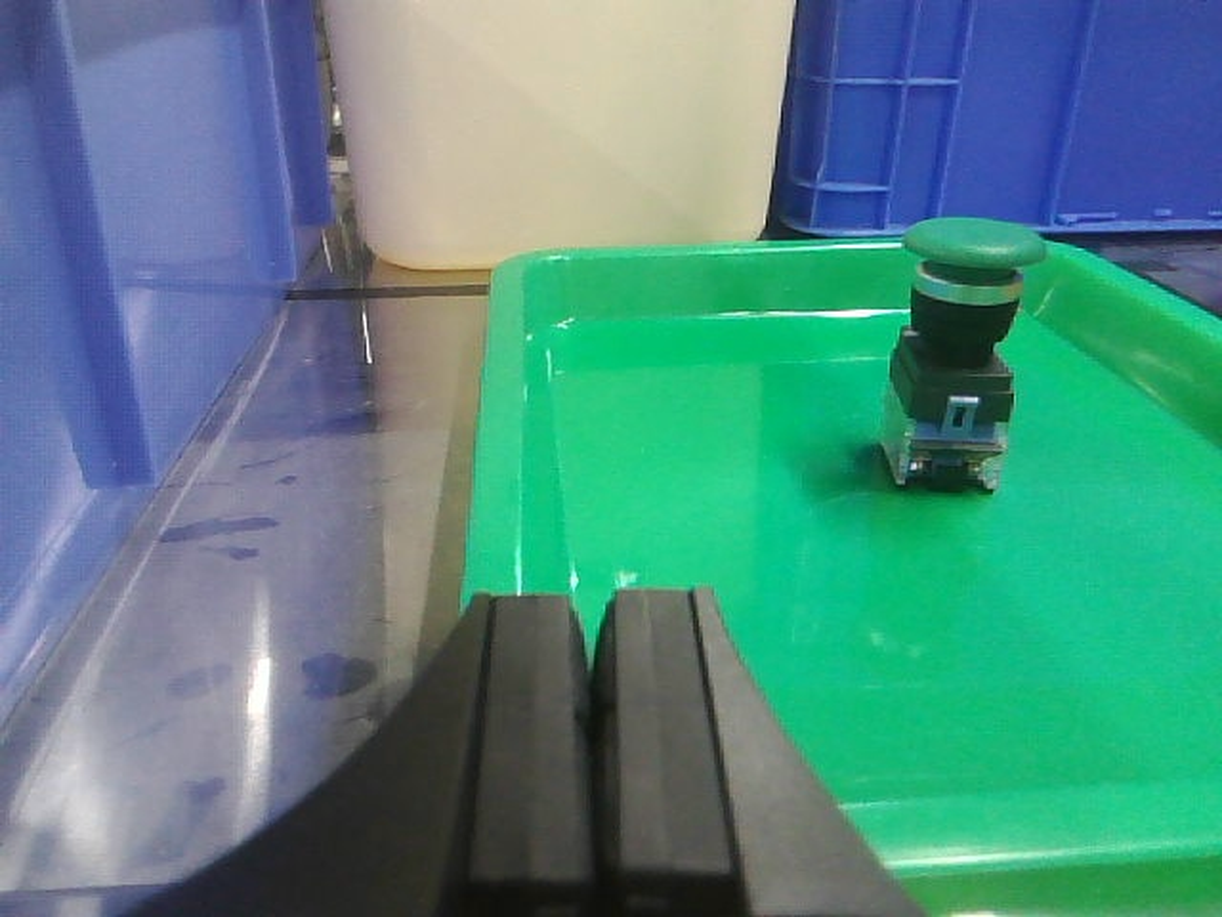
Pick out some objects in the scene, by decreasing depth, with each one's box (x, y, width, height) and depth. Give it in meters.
blue plastic bin: [773, 0, 449, 235], 0.506 m
white plastic container: [325, 0, 467, 267], 0.455 m
blue plastic bin: [0, 0, 330, 722], 0.298 m
green push button switch: [903, 218, 141, 55], 0.255 m
green plastic tray: [466, 241, 756, 674], 0.214 m

